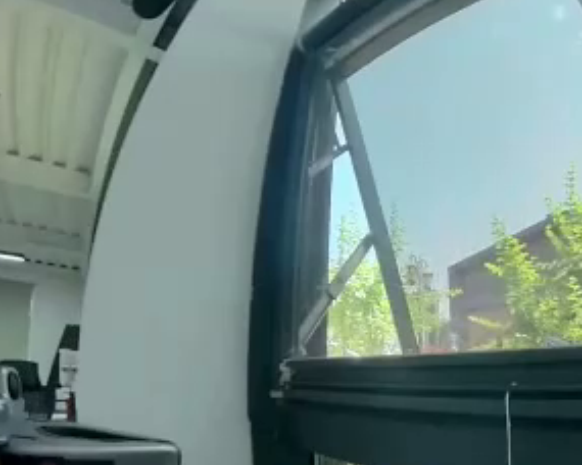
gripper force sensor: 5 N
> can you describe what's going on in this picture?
it's an indoor view looking up past a pale wall towards a dark-framed window that's tilted open, with leafy trees, a building and clear sky outside. on the left there's a ceiling with beams, some dark items in the background and part of a dark object close to the camera.
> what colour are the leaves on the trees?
the leaves are bright green.
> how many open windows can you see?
just one
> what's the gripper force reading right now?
5 N
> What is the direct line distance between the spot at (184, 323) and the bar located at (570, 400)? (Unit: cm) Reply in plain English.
Just about 46.2 centimeters.
